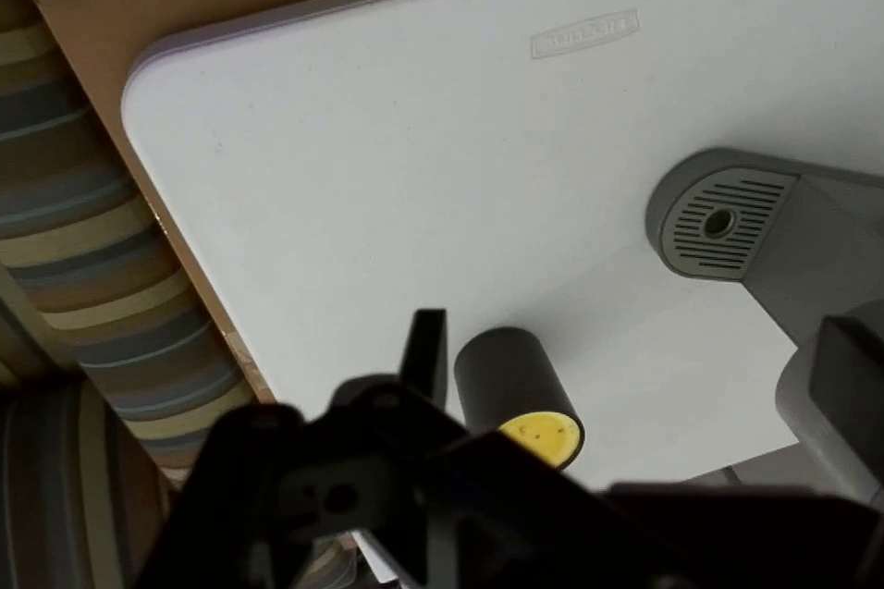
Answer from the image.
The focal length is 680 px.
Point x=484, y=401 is three inches above the tabletop.
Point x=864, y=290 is six inches above the tabletop.
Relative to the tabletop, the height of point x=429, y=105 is zero inches.
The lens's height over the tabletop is seventeen inches.
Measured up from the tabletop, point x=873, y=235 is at five inches.
